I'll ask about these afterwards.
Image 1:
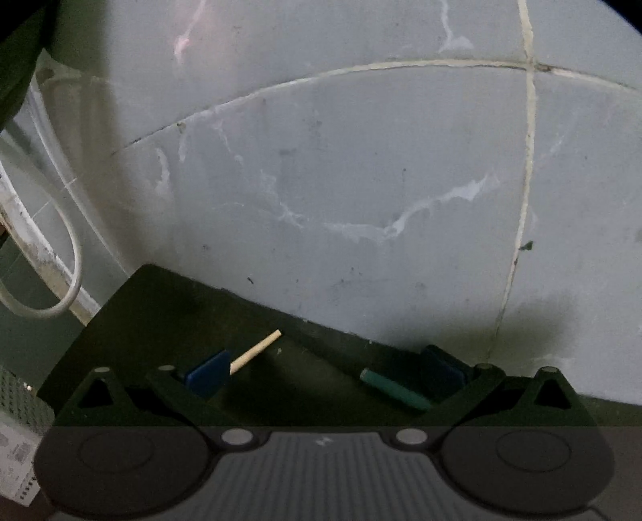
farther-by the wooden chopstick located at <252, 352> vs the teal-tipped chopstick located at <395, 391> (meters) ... 0.04
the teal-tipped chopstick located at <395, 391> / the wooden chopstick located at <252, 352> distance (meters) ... 0.09
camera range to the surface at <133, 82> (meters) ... 0.11
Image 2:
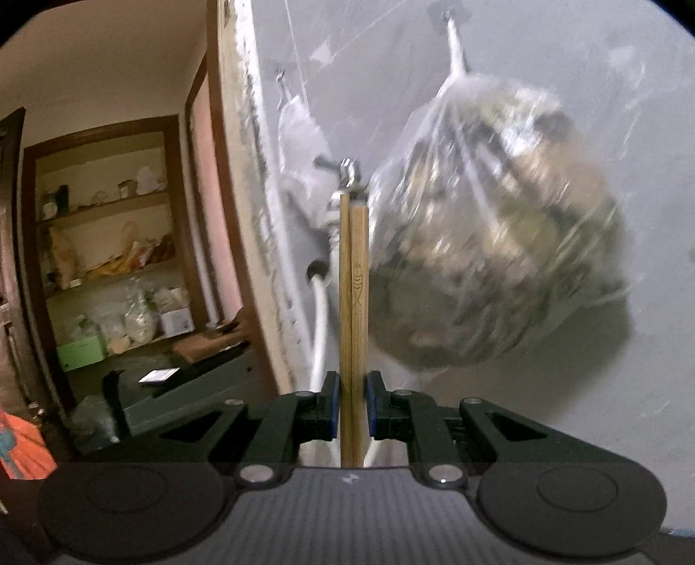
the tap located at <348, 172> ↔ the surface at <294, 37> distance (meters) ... 0.38
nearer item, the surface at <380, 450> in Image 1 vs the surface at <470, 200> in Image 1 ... surface at <380, 450> in Image 1
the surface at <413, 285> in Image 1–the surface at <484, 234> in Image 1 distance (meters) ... 0.04
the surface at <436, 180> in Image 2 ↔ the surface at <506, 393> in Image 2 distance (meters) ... 0.28
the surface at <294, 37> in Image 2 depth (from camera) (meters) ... 0.48
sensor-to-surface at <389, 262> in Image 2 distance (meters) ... 0.23
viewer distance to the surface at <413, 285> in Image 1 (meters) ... 0.12
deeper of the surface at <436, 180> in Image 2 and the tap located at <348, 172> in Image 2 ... tap located at <348, 172> in Image 2
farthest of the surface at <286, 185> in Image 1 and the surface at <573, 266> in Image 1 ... surface at <286, 185> in Image 1
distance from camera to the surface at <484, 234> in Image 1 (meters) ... 0.09
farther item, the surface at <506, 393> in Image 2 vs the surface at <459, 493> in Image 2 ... surface at <506, 393> in Image 2
